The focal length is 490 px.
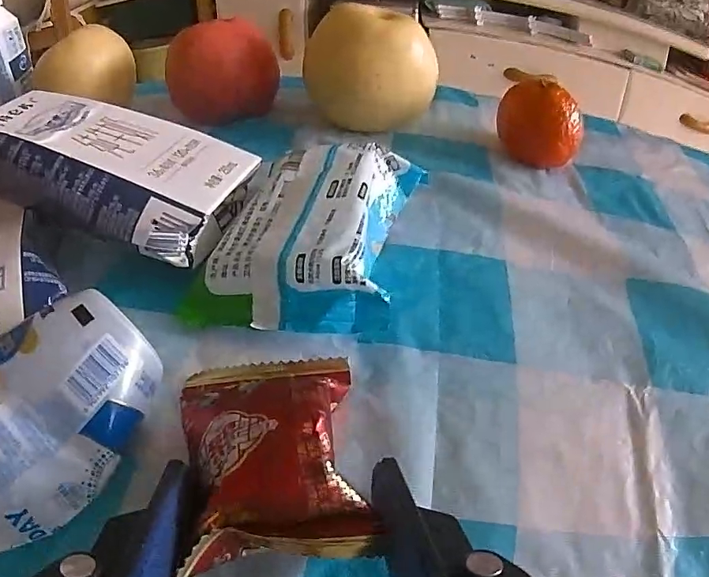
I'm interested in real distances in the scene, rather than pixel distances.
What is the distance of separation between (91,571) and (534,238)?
20.6cm

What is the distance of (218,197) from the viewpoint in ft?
0.552

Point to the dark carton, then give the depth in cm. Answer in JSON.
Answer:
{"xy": [110, 166], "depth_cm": 15.8}

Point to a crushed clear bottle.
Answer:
[40,412]

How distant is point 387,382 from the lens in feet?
0.496

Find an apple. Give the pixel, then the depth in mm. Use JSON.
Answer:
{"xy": [222, 67], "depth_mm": 262}

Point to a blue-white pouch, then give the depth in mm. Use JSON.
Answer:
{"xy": [324, 221], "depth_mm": 164}

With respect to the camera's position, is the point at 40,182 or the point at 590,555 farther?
the point at 40,182

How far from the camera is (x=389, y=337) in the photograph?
0.165 meters

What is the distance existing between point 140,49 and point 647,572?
157.1 cm

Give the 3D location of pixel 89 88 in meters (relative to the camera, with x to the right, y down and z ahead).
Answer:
(-0.171, -0.142, 0.273)

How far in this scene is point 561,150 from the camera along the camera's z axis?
247mm

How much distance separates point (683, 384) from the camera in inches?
6.03

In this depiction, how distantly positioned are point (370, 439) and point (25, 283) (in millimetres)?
130

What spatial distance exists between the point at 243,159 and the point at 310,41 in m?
0.121

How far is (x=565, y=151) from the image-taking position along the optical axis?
9.76 inches

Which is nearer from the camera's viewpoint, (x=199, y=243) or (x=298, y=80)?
(x=199, y=243)

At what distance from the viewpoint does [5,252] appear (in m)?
0.152

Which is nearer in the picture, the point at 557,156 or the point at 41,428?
the point at 41,428

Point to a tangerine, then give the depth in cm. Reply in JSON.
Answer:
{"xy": [538, 123], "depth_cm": 24.4}

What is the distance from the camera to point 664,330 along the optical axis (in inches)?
6.80

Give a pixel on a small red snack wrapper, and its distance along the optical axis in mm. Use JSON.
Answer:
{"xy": [269, 450], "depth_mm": 108}

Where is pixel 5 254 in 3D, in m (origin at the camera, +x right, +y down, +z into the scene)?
(-0.132, -0.017, 0.151)
